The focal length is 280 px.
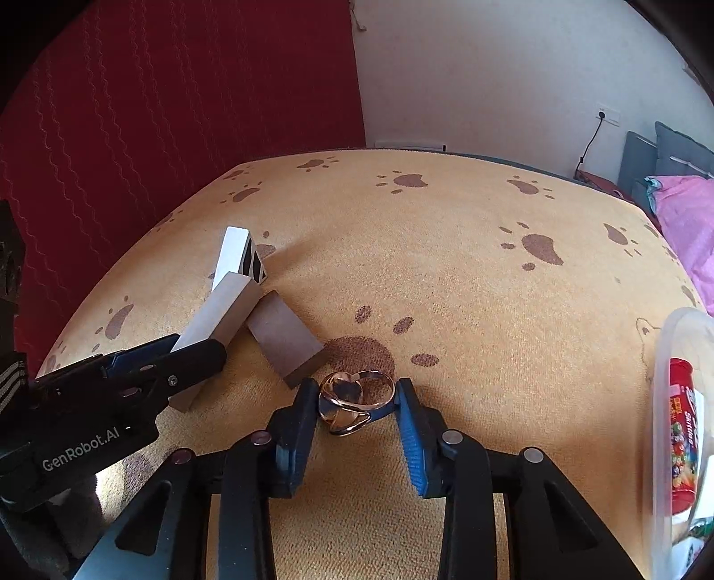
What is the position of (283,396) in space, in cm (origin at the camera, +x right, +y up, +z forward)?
(-3.9, -4.2, 13.3)

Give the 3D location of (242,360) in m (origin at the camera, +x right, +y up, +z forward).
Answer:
(-0.068, -0.027, 0.150)

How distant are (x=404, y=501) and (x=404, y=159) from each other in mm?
382

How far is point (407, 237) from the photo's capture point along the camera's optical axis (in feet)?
0.684

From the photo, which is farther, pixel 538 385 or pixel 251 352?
pixel 251 352

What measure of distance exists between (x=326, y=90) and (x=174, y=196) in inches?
31.96

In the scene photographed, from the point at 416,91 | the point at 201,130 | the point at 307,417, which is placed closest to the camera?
the point at 307,417

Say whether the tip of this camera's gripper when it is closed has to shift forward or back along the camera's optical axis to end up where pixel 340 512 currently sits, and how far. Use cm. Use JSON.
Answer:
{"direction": "back", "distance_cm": 3.6}

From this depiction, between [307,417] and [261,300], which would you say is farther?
[261,300]

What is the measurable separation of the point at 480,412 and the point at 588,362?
8.1cm

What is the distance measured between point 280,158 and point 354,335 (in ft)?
1.417

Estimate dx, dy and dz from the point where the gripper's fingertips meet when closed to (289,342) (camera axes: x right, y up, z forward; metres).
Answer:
(-0.037, 0.022, 0.010)

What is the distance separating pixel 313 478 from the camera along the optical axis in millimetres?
104

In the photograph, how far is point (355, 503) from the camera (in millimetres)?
96

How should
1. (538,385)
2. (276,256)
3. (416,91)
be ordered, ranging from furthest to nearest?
(416,91)
(276,256)
(538,385)

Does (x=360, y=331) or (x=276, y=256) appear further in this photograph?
(x=276, y=256)

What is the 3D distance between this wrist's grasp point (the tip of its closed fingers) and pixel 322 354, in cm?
2.6

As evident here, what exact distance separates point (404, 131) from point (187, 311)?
4.995ft

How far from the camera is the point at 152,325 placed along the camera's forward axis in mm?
180

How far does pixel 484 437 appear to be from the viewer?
10.7 centimetres

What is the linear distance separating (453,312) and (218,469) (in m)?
0.141

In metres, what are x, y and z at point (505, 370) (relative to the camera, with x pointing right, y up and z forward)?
(0.076, -0.029, 0.127)

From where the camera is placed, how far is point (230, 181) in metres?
0.388

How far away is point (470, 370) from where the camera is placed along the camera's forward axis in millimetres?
130

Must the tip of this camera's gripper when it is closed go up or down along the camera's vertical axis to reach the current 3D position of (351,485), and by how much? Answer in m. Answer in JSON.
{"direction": "down", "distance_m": 0.036}

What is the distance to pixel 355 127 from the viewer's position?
3.797 ft

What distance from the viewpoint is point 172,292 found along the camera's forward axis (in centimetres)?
20.6
